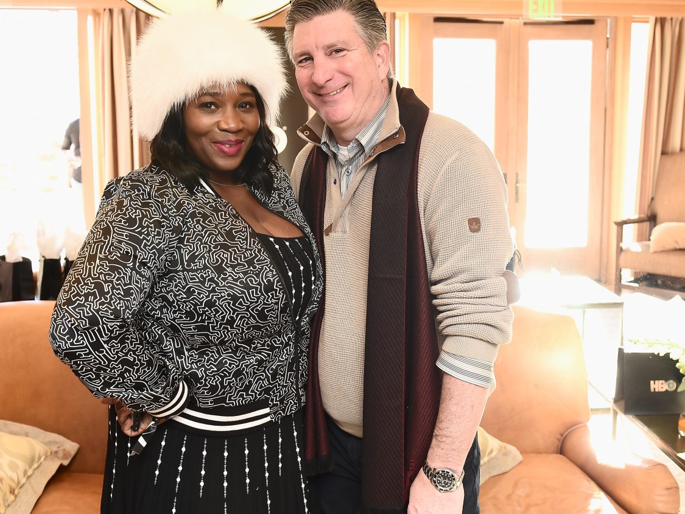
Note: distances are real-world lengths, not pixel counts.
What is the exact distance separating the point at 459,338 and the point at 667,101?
620cm

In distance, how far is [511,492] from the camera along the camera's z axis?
209cm

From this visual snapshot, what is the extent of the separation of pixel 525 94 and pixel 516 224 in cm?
117

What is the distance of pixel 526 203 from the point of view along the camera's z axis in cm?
690

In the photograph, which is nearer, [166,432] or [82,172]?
[166,432]

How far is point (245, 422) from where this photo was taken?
141 cm

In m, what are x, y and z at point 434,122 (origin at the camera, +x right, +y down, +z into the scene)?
(0.16, -0.24, 1.36)

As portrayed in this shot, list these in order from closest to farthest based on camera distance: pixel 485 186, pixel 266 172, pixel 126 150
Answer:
pixel 485 186, pixel 266 172, pixel 126 150

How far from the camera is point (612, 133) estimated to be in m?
6.81

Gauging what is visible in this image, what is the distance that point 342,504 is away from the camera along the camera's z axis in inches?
58.3

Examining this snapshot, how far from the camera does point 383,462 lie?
1.32m

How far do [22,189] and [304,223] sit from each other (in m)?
5.93

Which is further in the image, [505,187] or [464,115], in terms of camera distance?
[464,115]

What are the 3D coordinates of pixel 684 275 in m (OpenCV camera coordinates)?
(2.70, 0.15, 5.90)

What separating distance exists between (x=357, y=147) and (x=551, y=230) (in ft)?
19.4

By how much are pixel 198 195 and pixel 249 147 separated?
197 mm

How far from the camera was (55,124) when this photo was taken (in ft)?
22.4

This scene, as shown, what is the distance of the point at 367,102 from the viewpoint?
1.39 meters

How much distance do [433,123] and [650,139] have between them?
596 centimetres

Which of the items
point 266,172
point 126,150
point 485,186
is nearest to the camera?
point 485,186

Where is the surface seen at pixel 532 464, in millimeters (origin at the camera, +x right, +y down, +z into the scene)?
(563, 614, 2233)

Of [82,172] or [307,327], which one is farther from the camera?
[82,172]

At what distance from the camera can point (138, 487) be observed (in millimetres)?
1421
